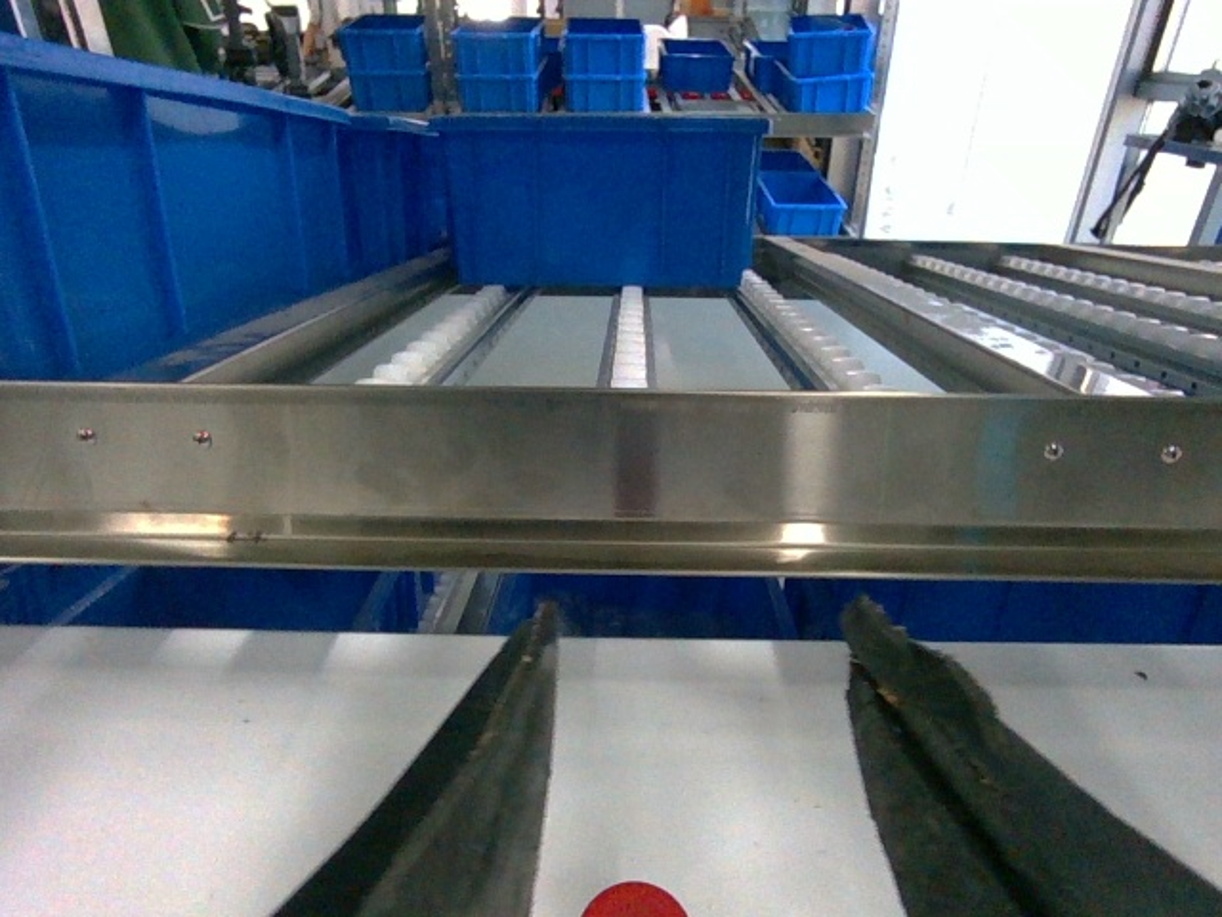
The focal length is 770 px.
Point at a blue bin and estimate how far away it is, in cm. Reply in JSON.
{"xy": [562, 199], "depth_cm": 81.2}
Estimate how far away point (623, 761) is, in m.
0.387
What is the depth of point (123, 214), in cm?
41.5
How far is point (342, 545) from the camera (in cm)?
38.4
